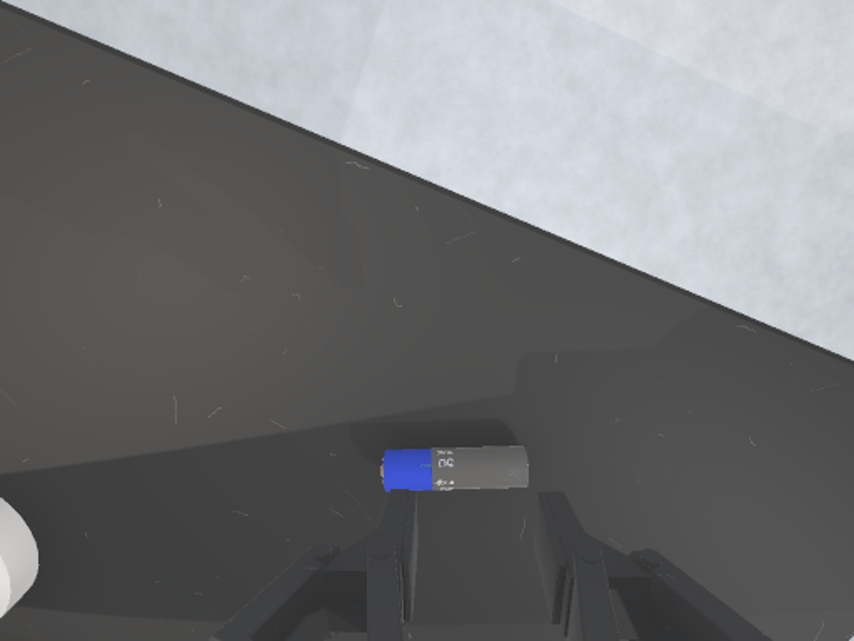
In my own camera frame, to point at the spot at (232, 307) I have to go up.
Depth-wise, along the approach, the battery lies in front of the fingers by 2.2in.
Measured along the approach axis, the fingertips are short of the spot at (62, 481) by 2.6in.
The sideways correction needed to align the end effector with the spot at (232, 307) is 4.0in to the left.
